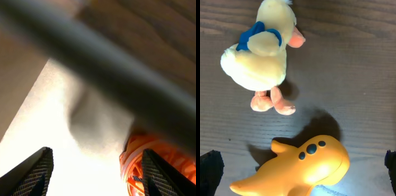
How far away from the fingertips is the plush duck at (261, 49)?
12.5cm
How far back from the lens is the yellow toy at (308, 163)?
21.3cm
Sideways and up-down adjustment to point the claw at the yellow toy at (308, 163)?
right: 0.6cm; down: 9.1cm
